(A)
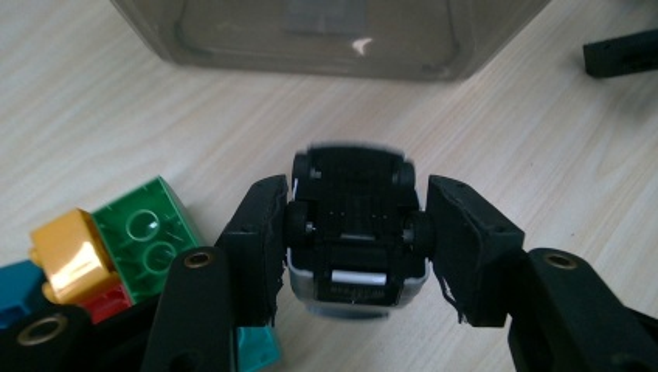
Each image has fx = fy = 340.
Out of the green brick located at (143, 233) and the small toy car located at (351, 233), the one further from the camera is the green brick.
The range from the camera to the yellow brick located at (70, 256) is 12.7 centimetres.
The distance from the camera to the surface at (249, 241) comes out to 7.5 centimetres.
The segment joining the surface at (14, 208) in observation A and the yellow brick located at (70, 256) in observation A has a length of 6.7 centimetres.
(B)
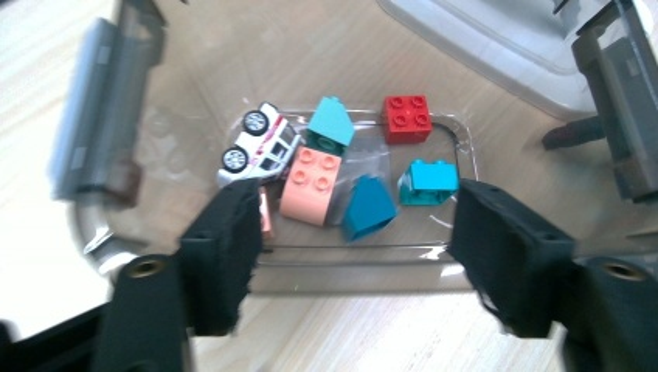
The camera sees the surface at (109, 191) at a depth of 11.9 centimetres.
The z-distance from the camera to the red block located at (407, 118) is 25.3 centimetres.
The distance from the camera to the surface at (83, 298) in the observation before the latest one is 12.7 centimetres.
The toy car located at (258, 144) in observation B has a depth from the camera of 21.8 centimetres.
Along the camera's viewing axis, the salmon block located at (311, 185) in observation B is 22.9 centimetres out.
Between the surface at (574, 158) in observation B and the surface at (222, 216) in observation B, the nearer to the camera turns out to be the surface at (222, 216) in observation B.
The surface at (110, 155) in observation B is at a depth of 12.3 centimetres.
